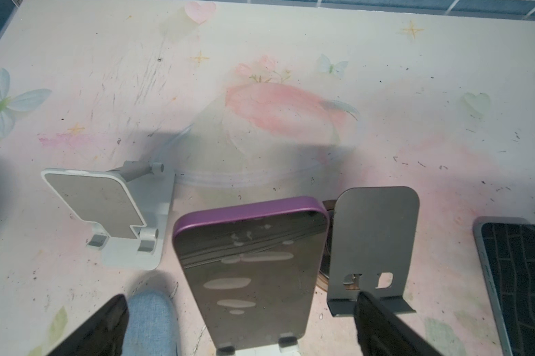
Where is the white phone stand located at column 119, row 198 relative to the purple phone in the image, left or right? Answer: left
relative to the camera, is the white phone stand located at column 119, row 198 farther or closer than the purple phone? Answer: farther
